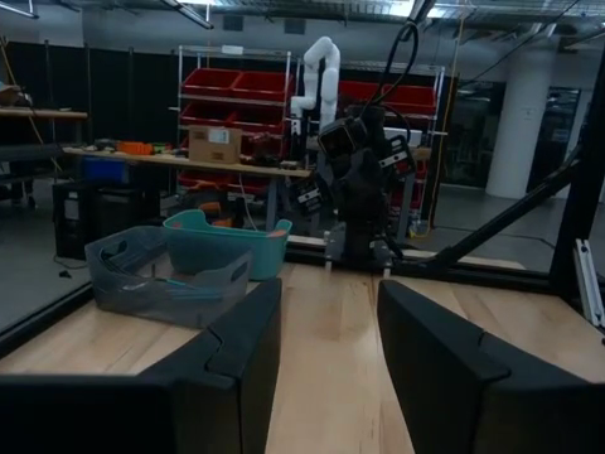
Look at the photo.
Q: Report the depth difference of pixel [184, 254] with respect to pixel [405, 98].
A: -347 centimeters.
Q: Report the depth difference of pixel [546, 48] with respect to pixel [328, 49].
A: 267 centimeters.
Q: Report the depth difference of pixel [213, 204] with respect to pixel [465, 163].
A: -248 centimeters.
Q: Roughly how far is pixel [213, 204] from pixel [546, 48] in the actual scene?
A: 458 centimeters.
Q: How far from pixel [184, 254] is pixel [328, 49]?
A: 191 centimeters.
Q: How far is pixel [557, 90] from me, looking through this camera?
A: 505 centimeters.
